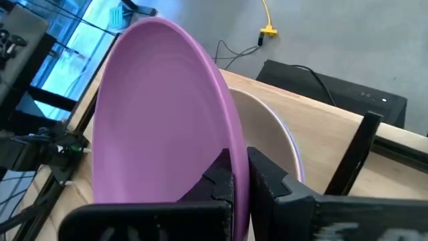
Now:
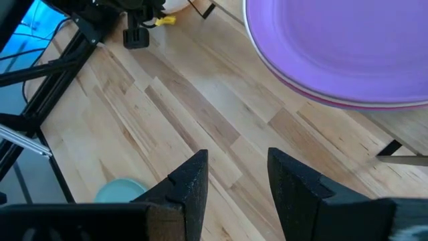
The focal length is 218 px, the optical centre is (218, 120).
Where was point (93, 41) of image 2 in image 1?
[61, 182]
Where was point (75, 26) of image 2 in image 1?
[49, 169]
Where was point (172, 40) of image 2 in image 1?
hidden
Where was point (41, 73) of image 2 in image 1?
[13, 224]
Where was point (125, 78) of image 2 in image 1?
hidden
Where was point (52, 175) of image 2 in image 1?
out of view
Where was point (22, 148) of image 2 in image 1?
out of view
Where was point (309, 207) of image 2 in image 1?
on the gripper
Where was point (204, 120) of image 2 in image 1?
out of view
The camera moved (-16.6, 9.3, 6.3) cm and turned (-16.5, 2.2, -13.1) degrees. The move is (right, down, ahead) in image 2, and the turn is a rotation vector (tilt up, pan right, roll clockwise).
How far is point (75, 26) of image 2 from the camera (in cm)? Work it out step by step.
In image 1: (49, 169)
Lens distortion: small
Without the rotation = (49, 169) rotated by (16.5, -2.2, 13.1) degrees = (35, 65)
Shift in x = 35 - 75 = -40 px
Pixels from centre = 35 - 218 = -183 px
Depth = (focal length · move right - pixels from centre · move ahead) / shift = (218 · (-16.6) - (-183) · 6.3) / (-40) = (-3618.8 - (-1152.9)) / (-40) = -2465.9 / (-40) = 61.6 cm
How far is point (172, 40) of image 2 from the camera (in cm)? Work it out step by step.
In image 1: hidden, so can't triangulate
Depth by eye ≈ 47.3 cm
